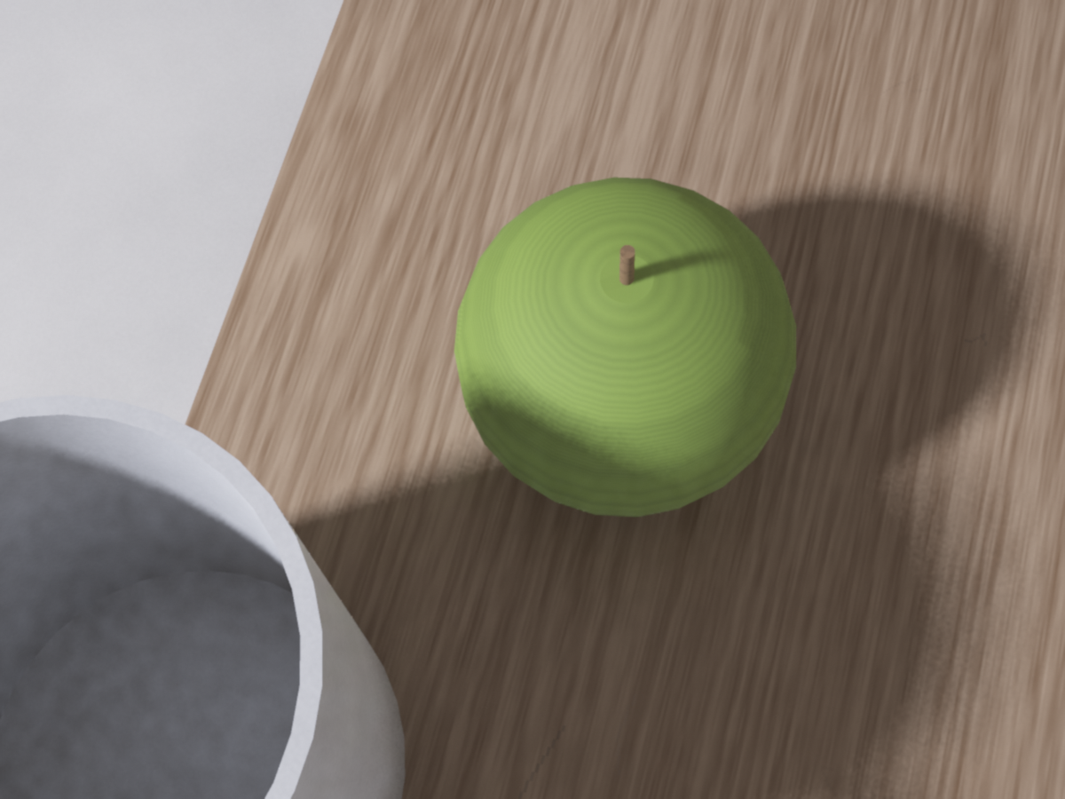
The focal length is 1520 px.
> I need to know which of pixel [85, 460] and pixel [55, 751] is farther from the camera. Answer in a sentence.
Pixel [55, 751], it's more distant.
> how far pixel [747, 243] from pixel [738, 436]
Give it in centimeters. Answer in a sentence.
That's roughly 3.5 cm.
> What depth would a depth sensor at the camera report for pixel [95, 749] in centimeters? Tell me briefly.
About 28.9 cm.
> Depth to pixel [261, 631], please. Give it in centimeters. Answer in a sentence.
The depth is 29.5 cm.
> what depth is pixel [747, 243] at
Give it in centimeters. Tell me briefly.
Depth: 27.1 cm.
